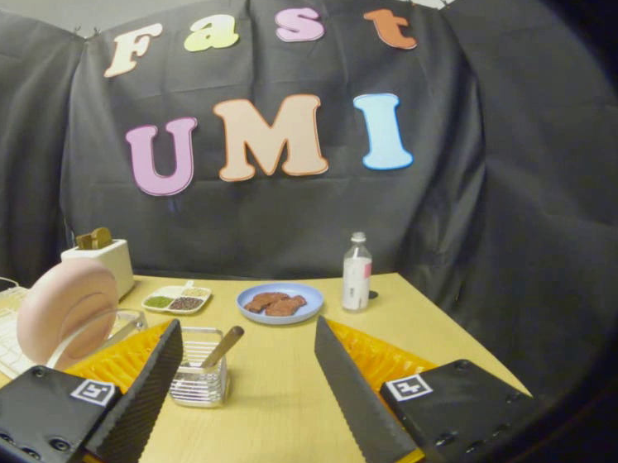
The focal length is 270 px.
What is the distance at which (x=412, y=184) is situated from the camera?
824 millimetres

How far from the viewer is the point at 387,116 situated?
80.9cm

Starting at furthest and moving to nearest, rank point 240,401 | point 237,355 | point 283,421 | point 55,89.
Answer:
point 55,89 > point 237,355 > point 240,401 > point 283,421

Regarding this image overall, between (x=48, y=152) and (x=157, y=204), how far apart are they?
0.560 meters

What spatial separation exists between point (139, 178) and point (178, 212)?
22.2 centimetres

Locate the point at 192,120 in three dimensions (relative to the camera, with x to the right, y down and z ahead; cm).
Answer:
(-39.5, -45.2, 81.1)

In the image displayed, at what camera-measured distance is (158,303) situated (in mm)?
558

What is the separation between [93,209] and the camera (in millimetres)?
825

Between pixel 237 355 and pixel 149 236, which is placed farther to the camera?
pixel 149 236

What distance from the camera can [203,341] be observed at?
43.7 cm

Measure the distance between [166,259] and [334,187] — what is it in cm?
66.3

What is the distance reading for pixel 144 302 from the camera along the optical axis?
551mm

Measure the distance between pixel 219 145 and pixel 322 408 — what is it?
876 mm

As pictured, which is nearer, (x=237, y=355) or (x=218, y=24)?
(x=237, y=355)

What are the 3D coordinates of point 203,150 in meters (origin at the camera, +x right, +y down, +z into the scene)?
(-0.349, -0.320, 0.832)

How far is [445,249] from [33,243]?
1.485 meters

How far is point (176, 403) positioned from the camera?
25.4 centimetres

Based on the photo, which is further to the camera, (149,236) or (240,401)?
(149,236)

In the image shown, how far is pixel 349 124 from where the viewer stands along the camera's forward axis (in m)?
0.826

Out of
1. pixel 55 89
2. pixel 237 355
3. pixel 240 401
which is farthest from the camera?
pixel 55 89

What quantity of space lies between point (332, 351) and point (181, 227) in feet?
2.900

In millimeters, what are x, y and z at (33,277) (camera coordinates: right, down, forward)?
(-993, 224, 592)

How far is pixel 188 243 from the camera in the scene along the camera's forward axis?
0.882 metres
